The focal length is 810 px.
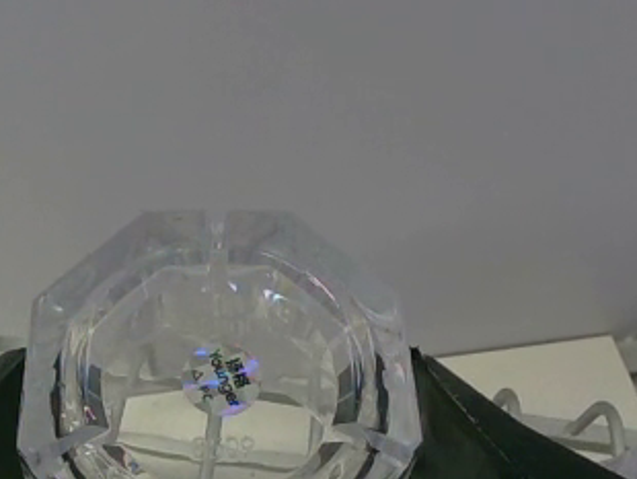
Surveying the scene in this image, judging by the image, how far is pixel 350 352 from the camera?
0.132m

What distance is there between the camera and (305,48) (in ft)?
0.927

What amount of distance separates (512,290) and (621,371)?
11.8cm

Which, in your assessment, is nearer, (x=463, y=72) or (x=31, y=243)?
(x=463, y=72)

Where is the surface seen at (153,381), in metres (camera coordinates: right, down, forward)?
(-0.029, 0.024, 0.136)

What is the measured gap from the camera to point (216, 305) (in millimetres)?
136

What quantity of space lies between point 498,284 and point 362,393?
33.6cm

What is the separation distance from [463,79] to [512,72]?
0.019 metres

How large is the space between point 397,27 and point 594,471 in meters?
0.214

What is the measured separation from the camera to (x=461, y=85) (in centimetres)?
31.4

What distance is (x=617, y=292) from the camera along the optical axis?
1.594 ft

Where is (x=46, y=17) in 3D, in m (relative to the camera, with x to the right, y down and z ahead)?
(-0.086, -0.070, 0.249)

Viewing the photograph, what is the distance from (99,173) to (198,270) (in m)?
0.194

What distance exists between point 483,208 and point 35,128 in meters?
0.207

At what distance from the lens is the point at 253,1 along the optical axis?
261 millimetres

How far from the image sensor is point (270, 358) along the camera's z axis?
13.8 cm

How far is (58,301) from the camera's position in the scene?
0.423 ft

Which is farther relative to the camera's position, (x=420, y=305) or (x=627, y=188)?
(x=420, y=305)

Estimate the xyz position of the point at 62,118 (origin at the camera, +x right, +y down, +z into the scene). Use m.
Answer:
(-0.092, -0.043, 0.285)

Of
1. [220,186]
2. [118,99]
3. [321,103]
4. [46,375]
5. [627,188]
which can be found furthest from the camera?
[627,188]

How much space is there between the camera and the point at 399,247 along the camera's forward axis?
40.1cm

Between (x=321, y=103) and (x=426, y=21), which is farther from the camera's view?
(x=321, y=103)

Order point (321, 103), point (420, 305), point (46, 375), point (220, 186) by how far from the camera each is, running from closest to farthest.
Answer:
point (46, 375) → point (321, 103) → point (220, 186) → point (420, 305)
